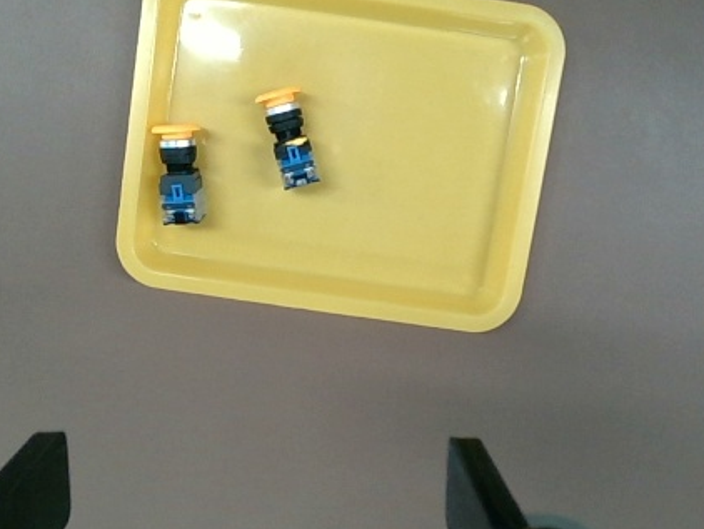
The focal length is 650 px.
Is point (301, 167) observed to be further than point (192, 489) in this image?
No

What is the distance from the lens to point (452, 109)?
0.54 meters

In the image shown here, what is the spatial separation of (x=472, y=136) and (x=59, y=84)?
0.35 metres

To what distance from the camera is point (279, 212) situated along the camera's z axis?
0.54 meters

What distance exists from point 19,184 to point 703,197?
22.95 inches

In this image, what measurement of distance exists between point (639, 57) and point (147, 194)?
0.42 m

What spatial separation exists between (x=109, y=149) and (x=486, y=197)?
322 millimetres

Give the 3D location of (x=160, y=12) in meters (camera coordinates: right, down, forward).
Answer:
(-0.150, -0.198, 0.484)

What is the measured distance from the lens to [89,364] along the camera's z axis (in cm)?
55.9

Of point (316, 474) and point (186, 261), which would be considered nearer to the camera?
point (186, 261)

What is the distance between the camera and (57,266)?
542mm

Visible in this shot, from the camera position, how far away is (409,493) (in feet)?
1.96

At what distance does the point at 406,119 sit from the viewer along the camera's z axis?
21.14 inches

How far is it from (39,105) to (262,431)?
34.1 centimetres

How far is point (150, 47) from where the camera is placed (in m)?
0.49

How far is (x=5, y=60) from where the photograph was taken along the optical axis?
0.51 m

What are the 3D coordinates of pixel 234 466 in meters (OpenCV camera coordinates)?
(-0.106, 0.180, 0.584)

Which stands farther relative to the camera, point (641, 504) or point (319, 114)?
point (641, 504)

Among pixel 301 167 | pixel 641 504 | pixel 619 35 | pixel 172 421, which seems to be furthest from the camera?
pixel 641 504

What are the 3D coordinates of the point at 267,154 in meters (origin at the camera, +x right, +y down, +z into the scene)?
(-0.071, -0.093, 0.535)

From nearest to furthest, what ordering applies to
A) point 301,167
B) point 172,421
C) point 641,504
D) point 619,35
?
point 301,167 < point 619,35 < point 172,421 < point 641,504

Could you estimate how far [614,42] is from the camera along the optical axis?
53.6 cm

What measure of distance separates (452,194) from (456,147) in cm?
3.9
